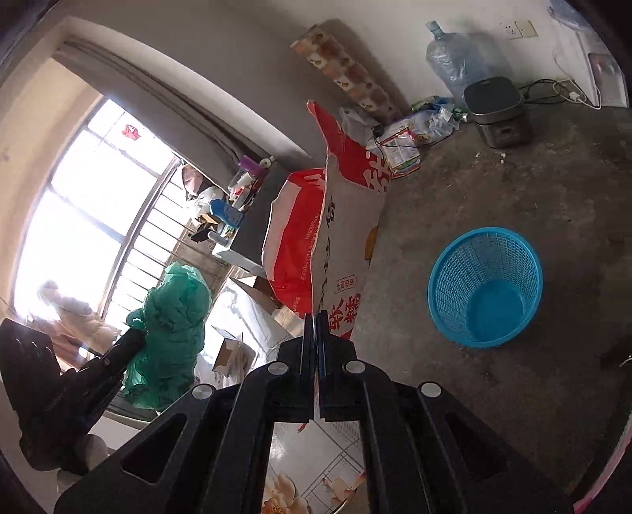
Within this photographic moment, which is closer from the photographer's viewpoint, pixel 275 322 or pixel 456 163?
pixel 275 322

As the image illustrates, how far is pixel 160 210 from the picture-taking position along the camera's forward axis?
79.89 inches

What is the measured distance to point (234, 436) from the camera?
1.86 inches

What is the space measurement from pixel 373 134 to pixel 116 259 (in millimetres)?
2564

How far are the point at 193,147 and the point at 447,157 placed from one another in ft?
4.52

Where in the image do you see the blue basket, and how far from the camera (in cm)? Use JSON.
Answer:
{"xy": [486, 289], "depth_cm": 53.0}

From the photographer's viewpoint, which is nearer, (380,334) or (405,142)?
(380,334)

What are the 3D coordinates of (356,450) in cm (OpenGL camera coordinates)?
(4.0, -17.9, -17.6)

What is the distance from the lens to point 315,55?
0.92 meters

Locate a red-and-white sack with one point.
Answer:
(336, 222)

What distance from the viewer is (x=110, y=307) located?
1774 mm

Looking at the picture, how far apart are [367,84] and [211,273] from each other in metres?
2.23

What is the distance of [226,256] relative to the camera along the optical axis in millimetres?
1260

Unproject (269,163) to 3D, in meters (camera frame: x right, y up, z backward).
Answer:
(-0.250, 0.553, -1.277)

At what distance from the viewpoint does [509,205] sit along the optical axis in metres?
0.58

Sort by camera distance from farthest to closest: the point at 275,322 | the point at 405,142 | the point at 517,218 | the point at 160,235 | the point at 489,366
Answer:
1. the point at 160,235
2. the point at 405,142
3. the point at 517,218
4. the point at 489,366
5. the point at 275,322

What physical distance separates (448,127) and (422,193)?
15.62 inches

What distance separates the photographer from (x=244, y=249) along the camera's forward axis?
3.737 feet

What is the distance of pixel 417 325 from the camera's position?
2.247 ft
